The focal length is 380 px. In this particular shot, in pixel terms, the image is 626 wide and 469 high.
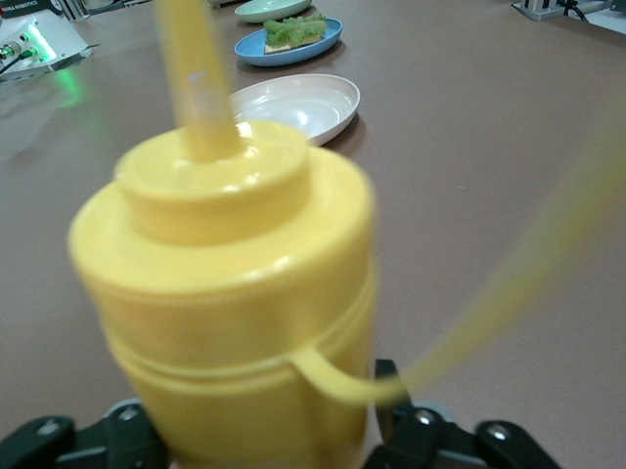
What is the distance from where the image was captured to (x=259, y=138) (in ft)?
0.396

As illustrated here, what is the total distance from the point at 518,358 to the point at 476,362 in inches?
0.88

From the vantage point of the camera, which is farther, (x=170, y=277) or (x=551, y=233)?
(x=551, y=233)

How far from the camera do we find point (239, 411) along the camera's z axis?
9.2 centimetres

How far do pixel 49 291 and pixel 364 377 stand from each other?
297 millimetres

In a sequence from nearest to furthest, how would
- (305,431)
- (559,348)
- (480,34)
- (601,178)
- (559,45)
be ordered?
(305,431) < (559,348) < (601,178) < (559,45) < (480,34)

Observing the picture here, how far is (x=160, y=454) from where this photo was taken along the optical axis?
0.090 meters

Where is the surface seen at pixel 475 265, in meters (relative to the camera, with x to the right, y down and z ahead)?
(0.109, 0.020, 0.257)

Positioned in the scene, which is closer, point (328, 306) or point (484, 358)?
point (328, 306)

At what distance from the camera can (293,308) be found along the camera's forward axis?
89 millimetres

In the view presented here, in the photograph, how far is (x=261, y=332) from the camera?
0.086 meters

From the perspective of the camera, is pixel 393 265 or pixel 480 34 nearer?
pixel 393 265

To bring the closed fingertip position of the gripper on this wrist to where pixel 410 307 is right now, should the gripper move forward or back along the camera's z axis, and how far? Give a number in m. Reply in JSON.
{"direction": "forward", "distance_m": 0.079}

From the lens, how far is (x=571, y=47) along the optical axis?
0.484 meters

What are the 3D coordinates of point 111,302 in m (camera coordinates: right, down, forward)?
(-0.044, 0.014, 0.082)

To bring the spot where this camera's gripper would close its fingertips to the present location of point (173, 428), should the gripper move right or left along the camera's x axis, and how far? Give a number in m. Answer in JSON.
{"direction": "left", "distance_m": 0.027}

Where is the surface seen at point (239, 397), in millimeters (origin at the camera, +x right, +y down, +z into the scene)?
(-18, 38, 89)

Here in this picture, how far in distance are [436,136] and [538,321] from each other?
0.738ft

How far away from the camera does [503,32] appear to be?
565mm

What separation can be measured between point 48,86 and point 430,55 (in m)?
0.819

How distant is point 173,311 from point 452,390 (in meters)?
0.173

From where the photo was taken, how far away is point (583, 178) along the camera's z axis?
0.976 ft

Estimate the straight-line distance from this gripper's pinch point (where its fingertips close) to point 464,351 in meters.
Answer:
0.108

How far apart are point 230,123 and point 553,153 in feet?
1.060

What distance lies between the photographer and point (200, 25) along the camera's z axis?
0.101m

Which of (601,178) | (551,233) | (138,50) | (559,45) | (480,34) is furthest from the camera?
(138,50)

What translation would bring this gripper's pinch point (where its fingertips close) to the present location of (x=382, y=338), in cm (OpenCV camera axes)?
(5.2, 0.3, 6.7)
